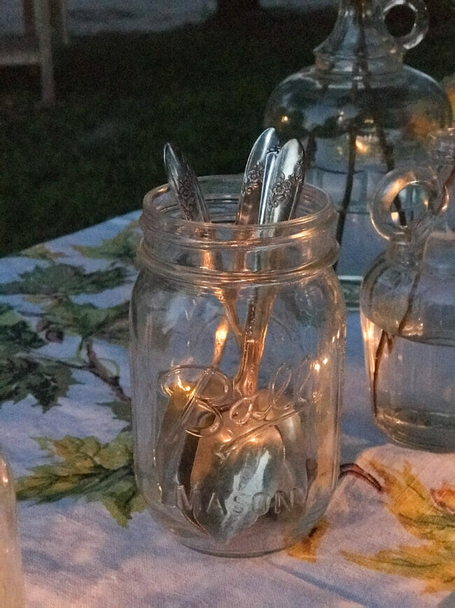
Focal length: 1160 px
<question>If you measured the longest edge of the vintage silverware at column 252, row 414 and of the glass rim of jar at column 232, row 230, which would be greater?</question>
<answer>the vintage silverware</answer>
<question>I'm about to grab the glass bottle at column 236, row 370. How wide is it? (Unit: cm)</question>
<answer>about 7.8 centimetres</answer>
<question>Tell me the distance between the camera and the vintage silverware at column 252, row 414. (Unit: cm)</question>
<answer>about 43.1 centimetres</answer>
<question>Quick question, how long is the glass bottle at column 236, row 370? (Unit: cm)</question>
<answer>about 14.1 centimetres</answer>
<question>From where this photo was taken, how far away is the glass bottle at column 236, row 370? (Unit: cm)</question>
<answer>about 44.8 centimetres</answer>
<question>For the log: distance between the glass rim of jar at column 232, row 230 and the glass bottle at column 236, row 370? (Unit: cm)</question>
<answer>about 6.6 centimetres</answer>
